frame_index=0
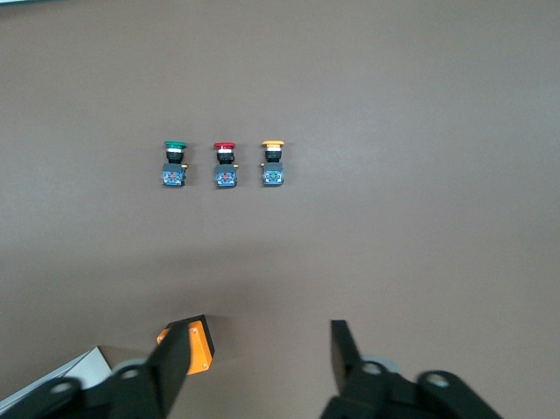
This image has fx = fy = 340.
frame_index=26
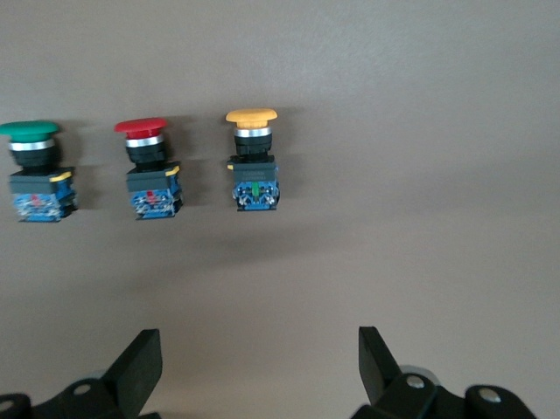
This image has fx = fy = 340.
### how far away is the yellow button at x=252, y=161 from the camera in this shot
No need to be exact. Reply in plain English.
Roughly 27 cm from the viewpoint.

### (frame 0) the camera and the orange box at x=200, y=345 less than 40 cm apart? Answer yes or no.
no

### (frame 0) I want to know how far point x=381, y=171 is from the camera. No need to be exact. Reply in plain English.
Approximately 63 cm.

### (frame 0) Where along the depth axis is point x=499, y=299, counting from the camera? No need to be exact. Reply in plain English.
65 cm from the camera.

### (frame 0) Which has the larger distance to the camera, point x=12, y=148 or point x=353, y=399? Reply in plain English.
Point x=12, y=148 is the more distant one.

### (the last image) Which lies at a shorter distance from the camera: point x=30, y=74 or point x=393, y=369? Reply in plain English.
Point x=393, y=369 sits closer.

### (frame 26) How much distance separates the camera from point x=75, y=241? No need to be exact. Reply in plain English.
Roughly 31 cm from the viewpoint.

